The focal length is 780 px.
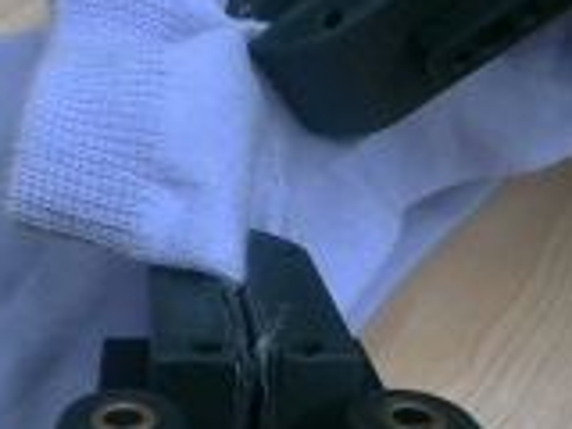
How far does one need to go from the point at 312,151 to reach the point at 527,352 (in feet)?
0.234

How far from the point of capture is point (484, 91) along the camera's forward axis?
0.489 feet

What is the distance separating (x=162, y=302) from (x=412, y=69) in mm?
51

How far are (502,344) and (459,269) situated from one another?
0.017 meters

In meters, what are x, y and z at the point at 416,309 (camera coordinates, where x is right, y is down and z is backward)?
(0.025, 0.019, -0.158)

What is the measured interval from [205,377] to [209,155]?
0.077 feet

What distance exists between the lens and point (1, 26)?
16.3 centimetres

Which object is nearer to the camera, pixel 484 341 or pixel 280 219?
pixel 280 219

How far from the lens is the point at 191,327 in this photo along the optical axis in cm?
7.7

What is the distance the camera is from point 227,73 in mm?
91

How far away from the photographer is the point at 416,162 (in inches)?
5.57

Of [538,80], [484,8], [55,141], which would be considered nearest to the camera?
[55,141]

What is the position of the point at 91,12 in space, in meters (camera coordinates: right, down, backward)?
(-0.024, -0.025, -0.096)

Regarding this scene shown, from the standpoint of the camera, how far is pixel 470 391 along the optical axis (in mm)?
152

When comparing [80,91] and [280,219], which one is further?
[280,219]

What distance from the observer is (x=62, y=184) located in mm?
75

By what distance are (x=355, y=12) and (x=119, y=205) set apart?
0.045 meters

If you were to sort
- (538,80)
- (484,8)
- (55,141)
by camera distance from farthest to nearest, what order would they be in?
(538,80), (484,8), (55,141)

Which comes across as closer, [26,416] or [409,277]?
[26,416]

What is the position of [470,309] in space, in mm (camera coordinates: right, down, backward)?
(36, 19, -163)

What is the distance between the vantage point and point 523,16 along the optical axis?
10.9cm

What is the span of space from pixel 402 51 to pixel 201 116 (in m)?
0.036

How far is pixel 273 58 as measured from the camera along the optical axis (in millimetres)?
107
